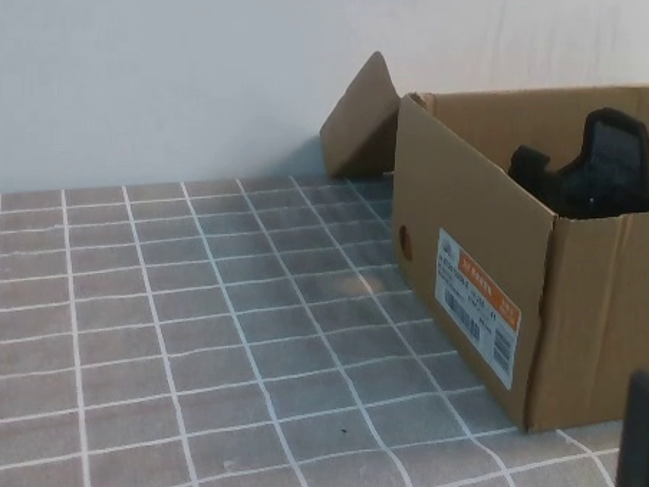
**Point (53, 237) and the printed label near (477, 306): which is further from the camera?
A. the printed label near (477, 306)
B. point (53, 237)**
B

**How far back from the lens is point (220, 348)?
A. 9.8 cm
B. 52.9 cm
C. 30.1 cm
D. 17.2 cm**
B

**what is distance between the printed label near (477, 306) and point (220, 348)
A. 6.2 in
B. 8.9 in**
A

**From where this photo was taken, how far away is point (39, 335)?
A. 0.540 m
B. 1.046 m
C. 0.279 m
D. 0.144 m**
A

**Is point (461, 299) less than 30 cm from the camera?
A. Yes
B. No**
B

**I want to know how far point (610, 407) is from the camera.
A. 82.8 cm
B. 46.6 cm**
B

